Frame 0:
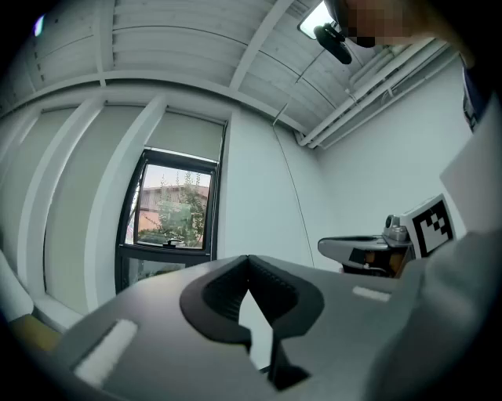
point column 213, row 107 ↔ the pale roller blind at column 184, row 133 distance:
1.6 feet
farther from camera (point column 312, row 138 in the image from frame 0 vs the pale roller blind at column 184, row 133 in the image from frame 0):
point column 312, row 138 in the image from frame 0
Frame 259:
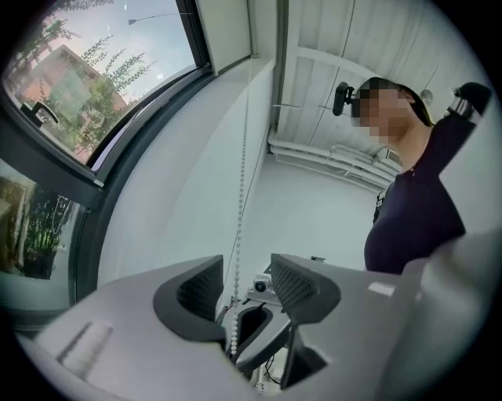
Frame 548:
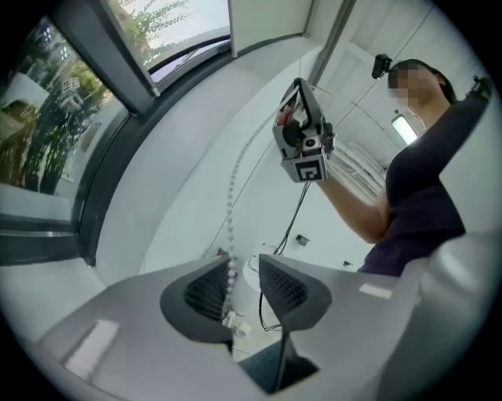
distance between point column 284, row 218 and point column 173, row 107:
5.9 feet
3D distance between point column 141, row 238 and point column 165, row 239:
0.3 feet
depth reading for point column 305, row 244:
5.4 feet
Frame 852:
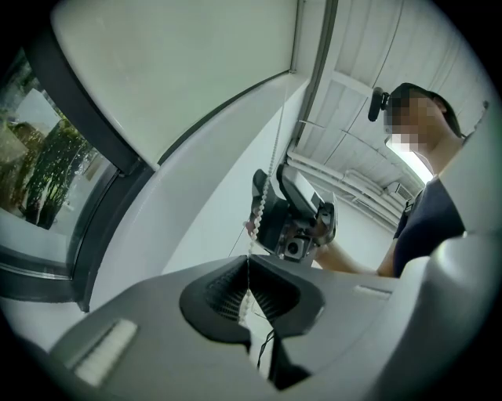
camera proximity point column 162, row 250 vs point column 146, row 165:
point column 162, row 250
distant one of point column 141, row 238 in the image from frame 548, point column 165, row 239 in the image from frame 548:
point column 165, row 239 in the image from frame 548
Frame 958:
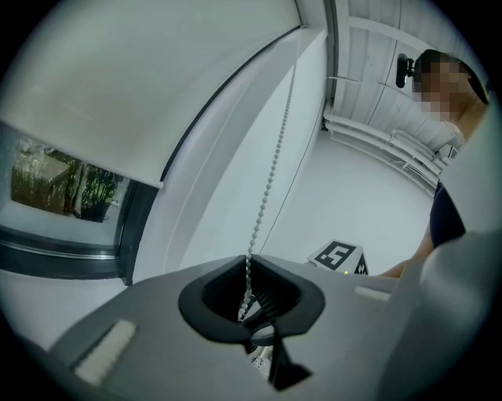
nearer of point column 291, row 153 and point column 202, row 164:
point column 202, row 164
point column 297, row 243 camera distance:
4.9 feet
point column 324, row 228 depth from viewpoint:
4.6 feet
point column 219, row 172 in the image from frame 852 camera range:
1.0 feet
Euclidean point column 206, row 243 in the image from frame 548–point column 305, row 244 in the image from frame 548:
4.8 feet
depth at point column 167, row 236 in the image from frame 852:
0.8 feet
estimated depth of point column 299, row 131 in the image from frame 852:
5.4 feet
